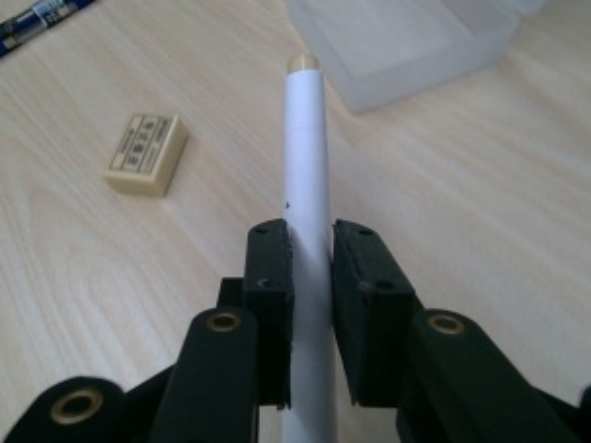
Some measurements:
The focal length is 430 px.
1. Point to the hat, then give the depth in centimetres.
not in this picture
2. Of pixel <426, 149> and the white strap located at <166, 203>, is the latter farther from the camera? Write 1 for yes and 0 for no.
can't see any white strap
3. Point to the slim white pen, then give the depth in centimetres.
<305, 164>, 9.5 cm
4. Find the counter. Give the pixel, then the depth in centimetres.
<537, 213>, 14.9 cm
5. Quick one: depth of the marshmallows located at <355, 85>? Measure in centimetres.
no marshmallows in view
